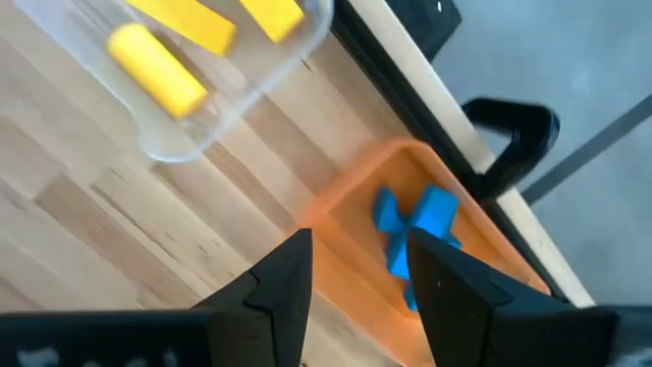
Find: distance between gripper tips and the yellow bar block at (x=137, y=50). [centimetres] Round it. Leave out the unit. 21
